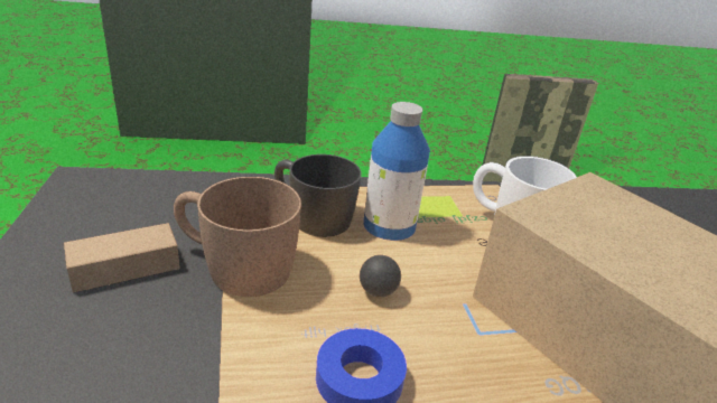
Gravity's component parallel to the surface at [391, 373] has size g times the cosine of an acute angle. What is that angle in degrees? around 90°
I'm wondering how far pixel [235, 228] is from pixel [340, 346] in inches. around 6.9 inches
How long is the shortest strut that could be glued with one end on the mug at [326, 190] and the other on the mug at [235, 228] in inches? around 1.2 inches
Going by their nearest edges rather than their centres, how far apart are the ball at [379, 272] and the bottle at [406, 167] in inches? around 2.6 inches
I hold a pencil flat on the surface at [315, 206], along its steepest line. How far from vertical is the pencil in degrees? around 4°
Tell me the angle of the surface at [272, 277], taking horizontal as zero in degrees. around 81°
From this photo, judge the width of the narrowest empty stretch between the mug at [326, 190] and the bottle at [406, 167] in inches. around 0.3 inches
